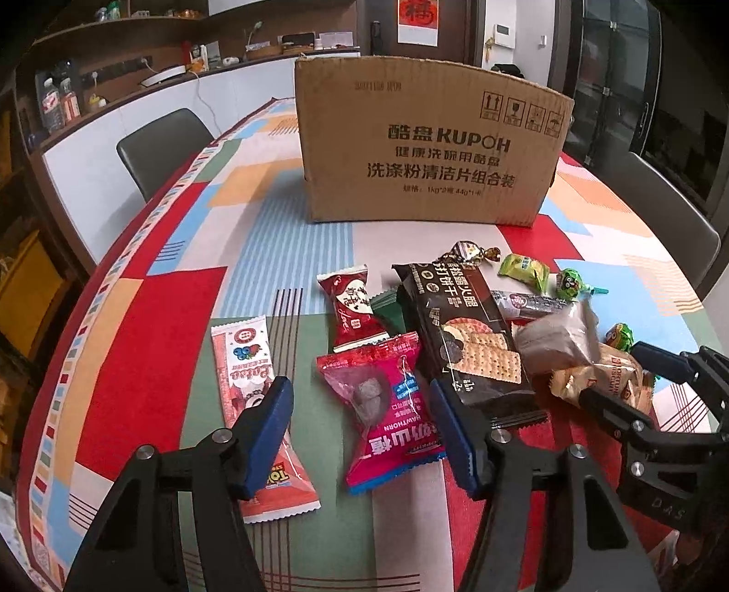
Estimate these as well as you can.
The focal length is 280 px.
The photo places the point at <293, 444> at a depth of 126 millimetres.
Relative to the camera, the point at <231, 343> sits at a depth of 155 millimetres.
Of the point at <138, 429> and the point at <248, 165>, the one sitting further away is the point at <248, 165>.
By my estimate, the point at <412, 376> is 123 millimetres from the camera.
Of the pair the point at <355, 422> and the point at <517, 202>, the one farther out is the point at <517, 202>.
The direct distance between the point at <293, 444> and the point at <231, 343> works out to 71 millimetres.
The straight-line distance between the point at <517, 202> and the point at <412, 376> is 206 millimetres.
